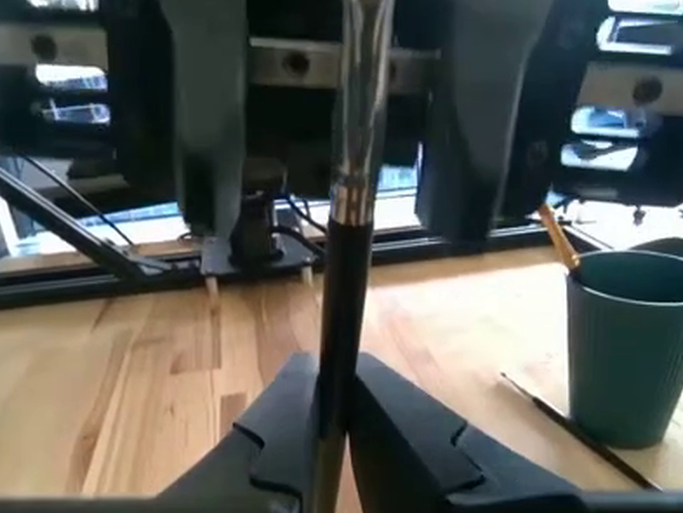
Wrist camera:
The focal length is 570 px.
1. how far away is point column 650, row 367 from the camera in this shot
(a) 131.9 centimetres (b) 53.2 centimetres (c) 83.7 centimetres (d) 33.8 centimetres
(d)
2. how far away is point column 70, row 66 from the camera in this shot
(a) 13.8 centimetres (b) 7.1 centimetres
(a)
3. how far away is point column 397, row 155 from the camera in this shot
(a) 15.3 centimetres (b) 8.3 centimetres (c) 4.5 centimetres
(a)
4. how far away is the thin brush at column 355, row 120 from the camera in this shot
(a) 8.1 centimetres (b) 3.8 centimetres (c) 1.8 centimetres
(a)
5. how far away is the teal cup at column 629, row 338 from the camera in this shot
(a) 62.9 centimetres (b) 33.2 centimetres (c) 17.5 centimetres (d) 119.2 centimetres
(b)
